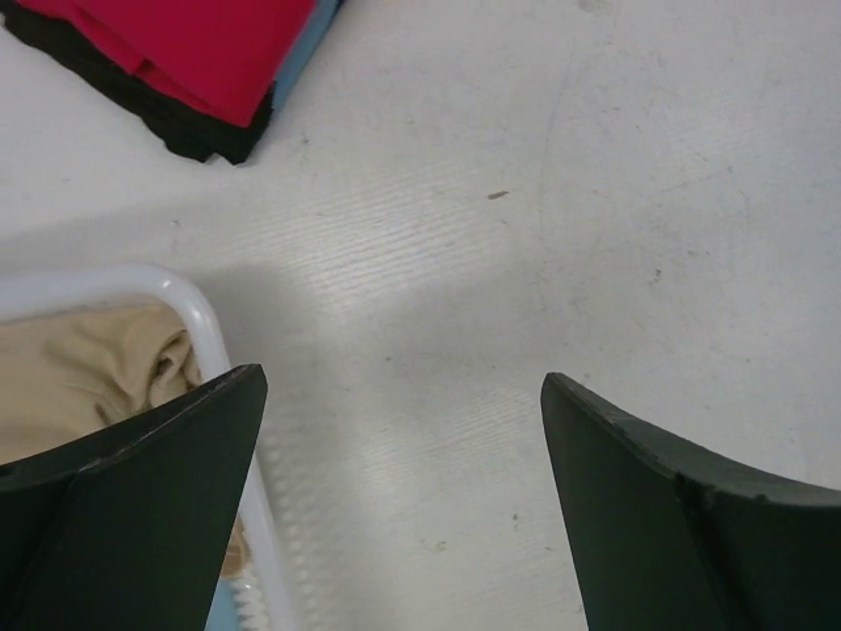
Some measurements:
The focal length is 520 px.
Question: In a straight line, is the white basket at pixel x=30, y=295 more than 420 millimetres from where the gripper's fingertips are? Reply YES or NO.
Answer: NO

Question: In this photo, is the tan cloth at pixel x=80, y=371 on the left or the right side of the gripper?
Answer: Left

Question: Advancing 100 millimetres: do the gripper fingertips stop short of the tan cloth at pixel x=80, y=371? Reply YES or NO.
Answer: NO

